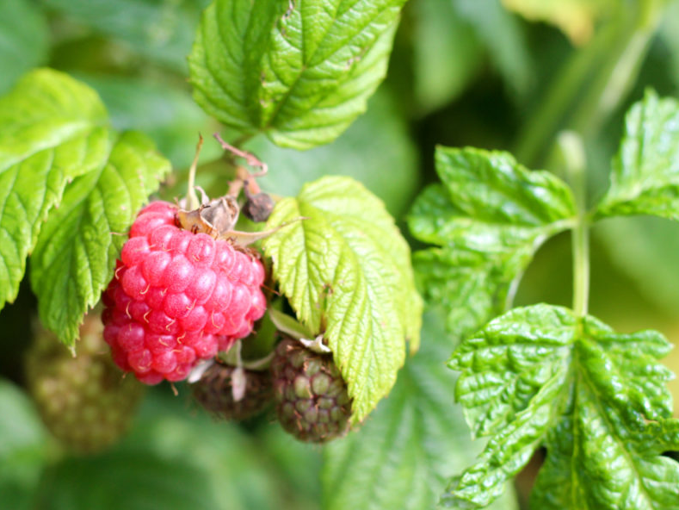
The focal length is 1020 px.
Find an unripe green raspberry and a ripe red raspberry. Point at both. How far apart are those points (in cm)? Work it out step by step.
Unripe green raspberry: pixel (82, 390), depth ≈ 15.7 cm
Ripe red raspberry: pixel (178, 297), depth ≈ 10.6 cm
Difference across the image ≈ 2.4 cm
Depth difference = 15.7 - 10.6 = 5.1 cm
Straight-line distance = sqrt(difference across the image^2 + depth difference^2) = sqrt(2.4^2 + 5.1^2) = 5.6 cm
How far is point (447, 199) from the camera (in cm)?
13.2
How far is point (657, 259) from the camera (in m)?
0.202
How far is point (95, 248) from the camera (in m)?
0.112
